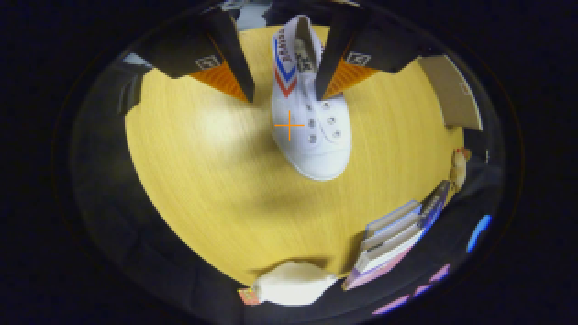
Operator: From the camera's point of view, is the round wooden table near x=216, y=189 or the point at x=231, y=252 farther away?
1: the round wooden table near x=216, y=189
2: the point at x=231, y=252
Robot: 2
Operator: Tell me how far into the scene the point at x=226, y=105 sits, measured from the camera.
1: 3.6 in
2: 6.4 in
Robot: 2
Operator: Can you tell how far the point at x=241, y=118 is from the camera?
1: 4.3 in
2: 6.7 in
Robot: 2
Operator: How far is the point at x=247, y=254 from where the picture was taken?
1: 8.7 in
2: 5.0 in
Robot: 1
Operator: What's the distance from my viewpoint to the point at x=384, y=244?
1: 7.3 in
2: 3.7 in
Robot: 1
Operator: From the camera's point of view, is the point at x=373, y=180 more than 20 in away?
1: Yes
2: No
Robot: 2
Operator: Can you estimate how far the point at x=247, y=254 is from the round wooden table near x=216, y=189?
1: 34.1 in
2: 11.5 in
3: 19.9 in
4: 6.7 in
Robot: 4
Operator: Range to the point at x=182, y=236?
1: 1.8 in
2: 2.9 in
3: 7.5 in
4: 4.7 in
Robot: 3
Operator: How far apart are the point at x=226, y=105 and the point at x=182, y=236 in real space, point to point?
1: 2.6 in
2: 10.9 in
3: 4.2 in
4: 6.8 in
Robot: 2
